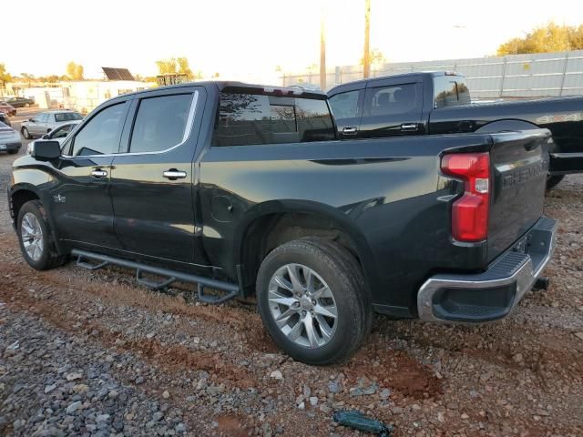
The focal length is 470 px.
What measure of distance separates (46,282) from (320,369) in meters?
3.31

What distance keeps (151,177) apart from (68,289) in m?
1.80

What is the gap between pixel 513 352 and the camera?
3180mm

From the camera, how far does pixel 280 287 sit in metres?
3.16

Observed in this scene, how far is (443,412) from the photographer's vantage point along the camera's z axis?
2.63 m

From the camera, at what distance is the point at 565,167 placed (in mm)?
6418

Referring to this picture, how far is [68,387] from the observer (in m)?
2.94

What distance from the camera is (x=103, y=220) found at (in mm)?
4285

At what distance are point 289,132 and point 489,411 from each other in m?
2.67

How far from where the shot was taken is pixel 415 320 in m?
3.72

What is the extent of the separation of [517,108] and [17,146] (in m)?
17.5

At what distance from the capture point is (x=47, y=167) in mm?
4801

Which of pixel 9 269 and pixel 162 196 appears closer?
pixel 162 196

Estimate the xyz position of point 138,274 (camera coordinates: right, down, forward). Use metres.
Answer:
(-1.39, 0.51, 4.25)

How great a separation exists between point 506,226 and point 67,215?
3970mm

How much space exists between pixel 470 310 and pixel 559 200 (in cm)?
600

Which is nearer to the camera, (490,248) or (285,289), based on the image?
(490,248)

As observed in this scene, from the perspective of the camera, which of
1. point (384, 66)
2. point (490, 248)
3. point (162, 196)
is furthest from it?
point (384, 66)

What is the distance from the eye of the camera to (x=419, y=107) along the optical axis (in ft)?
22.9

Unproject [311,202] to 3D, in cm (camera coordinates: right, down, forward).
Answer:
(12, -10, 291)

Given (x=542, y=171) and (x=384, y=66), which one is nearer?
(x=542, y=171)

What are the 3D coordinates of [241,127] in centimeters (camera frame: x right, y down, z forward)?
(-40, -73, 376)

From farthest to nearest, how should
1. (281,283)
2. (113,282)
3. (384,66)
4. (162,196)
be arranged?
1. (384,66)
2. (113,282)
3. (162,196)
4. (281,283)
